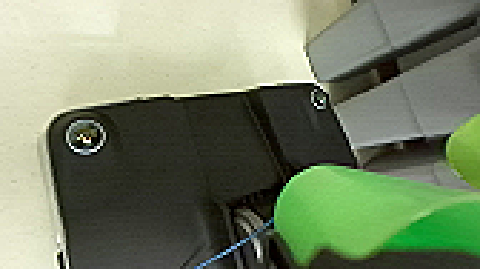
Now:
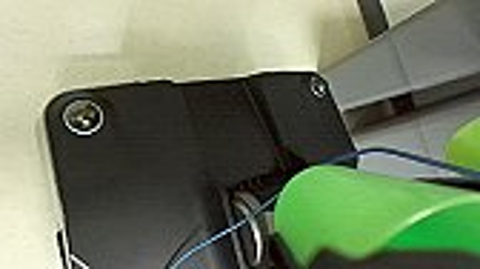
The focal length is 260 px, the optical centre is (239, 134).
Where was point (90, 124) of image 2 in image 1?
[92, 144]
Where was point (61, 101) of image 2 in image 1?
[63, 121]
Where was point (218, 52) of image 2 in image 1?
[218, 65]
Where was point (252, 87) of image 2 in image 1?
[253, 101]
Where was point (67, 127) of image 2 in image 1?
[69, 147]
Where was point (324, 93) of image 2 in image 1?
[324, 104]
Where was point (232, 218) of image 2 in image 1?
[235, 237]
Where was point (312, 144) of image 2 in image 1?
[314, 157]
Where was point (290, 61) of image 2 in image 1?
[289, 72]
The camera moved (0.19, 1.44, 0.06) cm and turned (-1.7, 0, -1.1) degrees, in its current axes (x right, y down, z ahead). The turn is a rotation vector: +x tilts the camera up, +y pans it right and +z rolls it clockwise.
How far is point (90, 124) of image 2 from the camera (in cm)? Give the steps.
Match in image 1: (92, 144)
Lens distortion: small
Corrected for the turn = (92, 144) rotated by (1.7, 0, 1.1) degrees = (92, 133)
Disparity in y = 133 - 124 = 9 px, too small to triangulate
Depth ≈ 40.6 cm
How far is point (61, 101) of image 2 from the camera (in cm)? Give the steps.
Match in image 1: (63, 121)
Lens distortion: small
Corrected for the turn = (63, 121) rotated by (1.7, 0, 1.1) degrees = (63, 110)
Disparity in y = 110 - 101 = 9 px, too small to triangulate
Depth ≈ 40.0 cm
